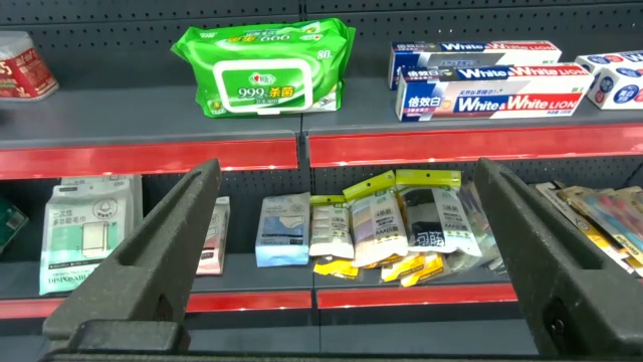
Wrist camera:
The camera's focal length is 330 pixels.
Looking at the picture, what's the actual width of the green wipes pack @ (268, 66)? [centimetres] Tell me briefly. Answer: Edge to edge, the green wipes pack @ (268, 66) spans 11.1 cm.
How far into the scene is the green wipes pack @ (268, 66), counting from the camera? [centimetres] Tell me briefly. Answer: The green wipes pack @ (268, 66) appears at a camera distance of 38.6 cm.
